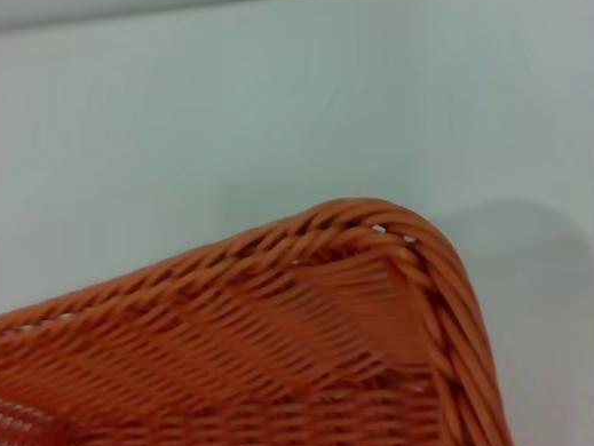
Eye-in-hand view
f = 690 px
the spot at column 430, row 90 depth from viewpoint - 385 mm
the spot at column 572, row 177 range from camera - 338 mm
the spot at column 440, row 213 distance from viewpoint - 356 mm
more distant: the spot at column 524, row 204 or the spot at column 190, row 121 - The spot at column 190, row 121
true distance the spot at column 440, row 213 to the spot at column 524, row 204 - 41 mm
